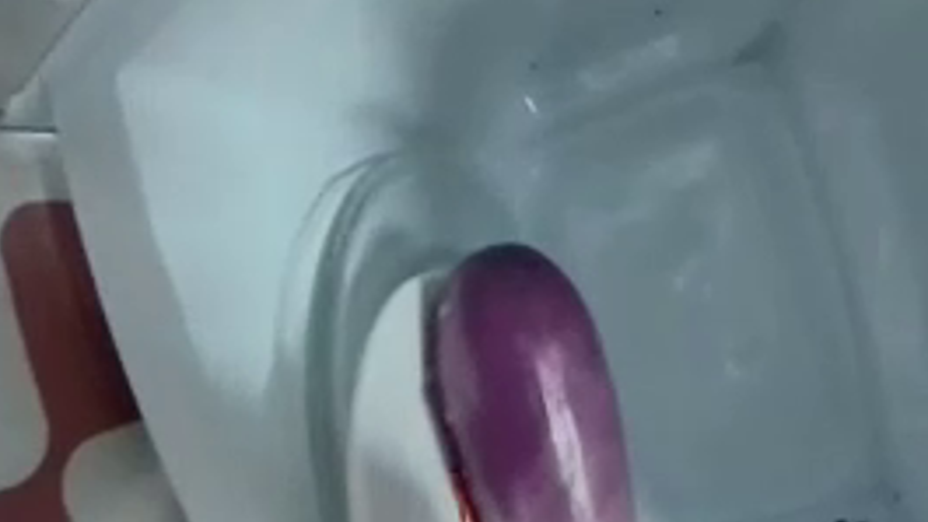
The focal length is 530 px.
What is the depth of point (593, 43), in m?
0.226
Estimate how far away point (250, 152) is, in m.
0.119
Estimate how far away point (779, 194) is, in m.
0.270
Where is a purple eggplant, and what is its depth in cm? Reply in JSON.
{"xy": [513, 362], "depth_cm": 11.4}
